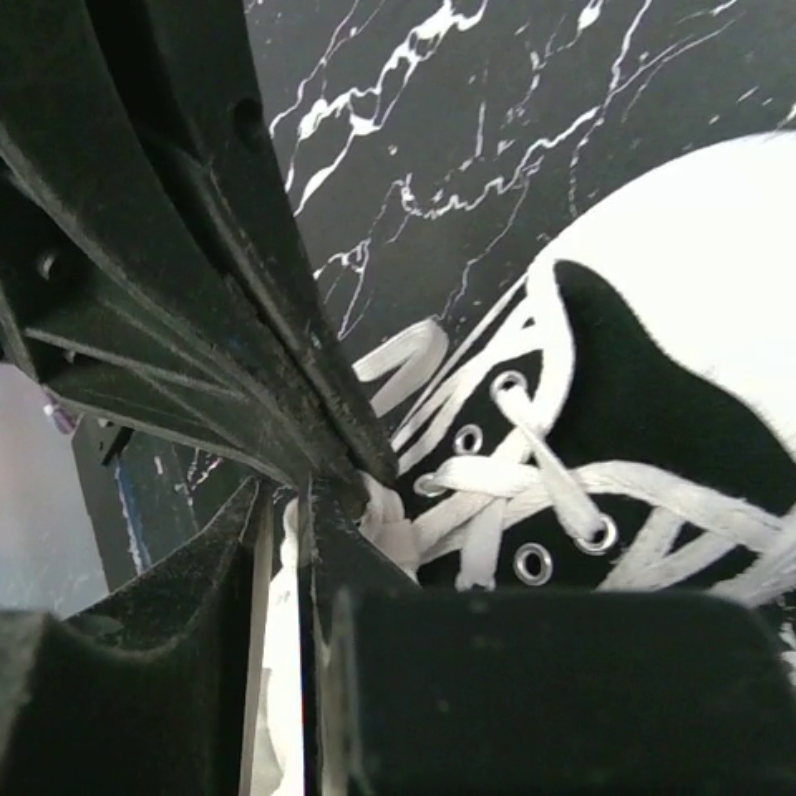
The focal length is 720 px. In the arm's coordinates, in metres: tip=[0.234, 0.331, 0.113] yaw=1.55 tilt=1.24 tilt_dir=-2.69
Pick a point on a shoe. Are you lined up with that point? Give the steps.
Shoe: pixel (730, 377)
Spot straight below the gripper: (558, 489)
Error right in the picture ≈ 0.067 m
Error up in the picture ≈ 0.019 m
Picture right, in the arm's axes = (cos(yaw), sin(yaw)) = (cos(1.55), sin(1.55)) = (0.021, 1.000)
Picture up, in the arm's axes = (-sin(yaw), cos(yaw)) = (-1.000, 0.021)
Move = error right * picture right + error up * picture up = 0.067 * (0.021, 1.000) + 0.019 * (-1.000, 0.021) = (-0.018, 0.067) m
Target = tip + move = (0.234, 0.331) + (-0.018, 0.067) = (0.216, 0.398) m
Length of the move = sqrt((-0.018)^2 + 0.067^2) = 0.069 m
Lined up (within 0.02 m)? 0.069 >= 0.02, so no
